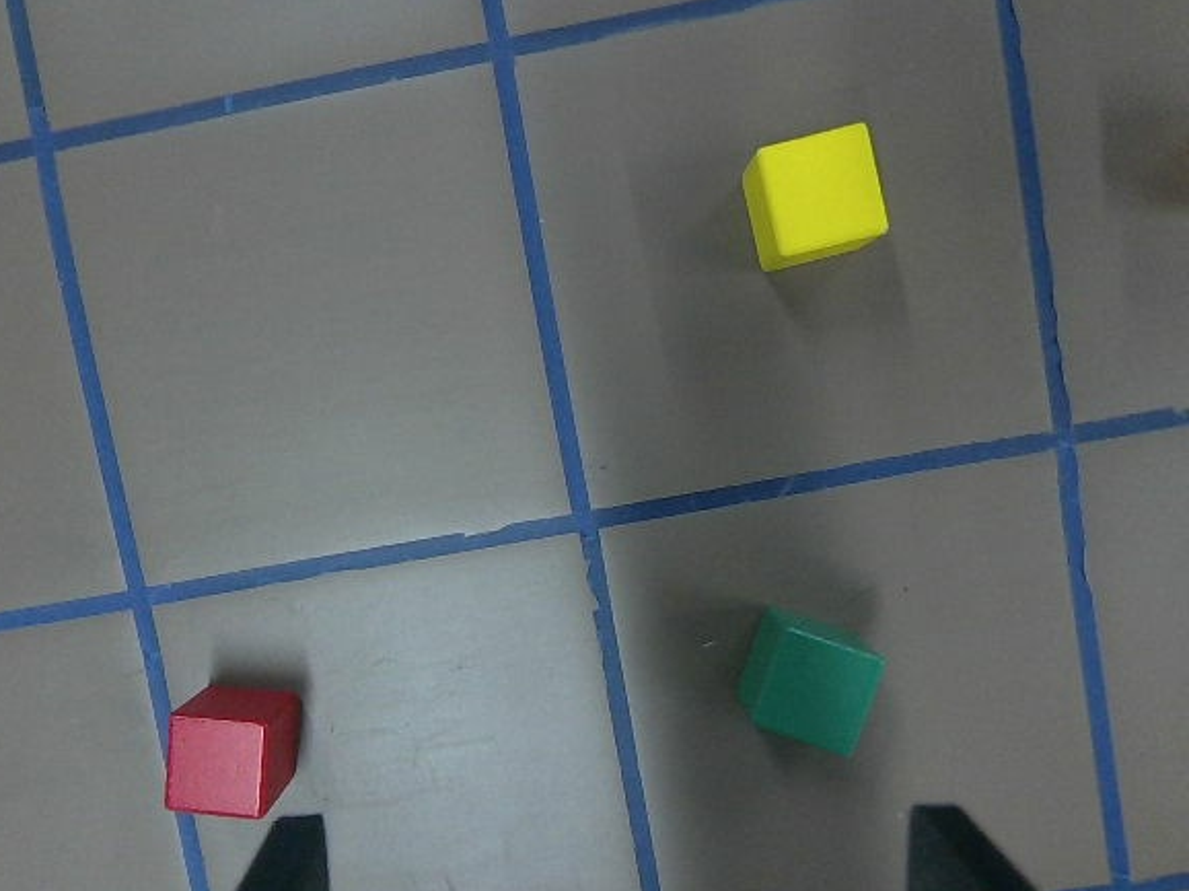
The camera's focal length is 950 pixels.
Q: Splitting the image down the middle, would the right piece hold less or more of the green cube @ <811, 680> than the left piece?
A: more
Q: Cutting the photo along a vertical line between the block @ <231, 758> and the green cube @ <811, 680>, which half, left or right, would the block @ <231, 758> end up in?
A: left
